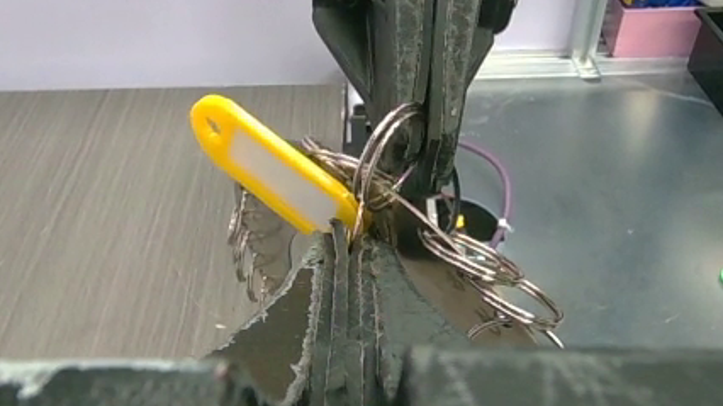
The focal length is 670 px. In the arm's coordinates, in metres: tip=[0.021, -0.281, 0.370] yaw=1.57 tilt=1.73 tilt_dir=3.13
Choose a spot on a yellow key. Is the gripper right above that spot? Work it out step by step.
Yellow key: pixel (240, 145)
Spot straight below the gripper: (349, 251)
Offset right in the picture ≈ -0.023 m
Offset up in the picture ≈ 0.015 m
Picture right, in the arm's axes = (cos(yaw), sin(yaw)) = (cos(1.57), sin(1.57)) = (0.001, 1.000)
Picture up, in the arm's axes = (-sin(yaw), cos(yaw)) = (-1.000, 0.001)
Move = offset right × picture right + offset up × picture up = -0.023 × (0.001, 1.000) + 0.015 × (-1.000, 0.001) = (-0.015, -0.023) m
Target = tip + move = (0.021, -0.281) + (-0.015, -0.023) = (0.006, -0.304) m
Length of the move = √((-0.015)² + (-0.023)²) = 0.027 m
Lined up (within 0.02 m)? 0.027 ≥ 0.02, so no
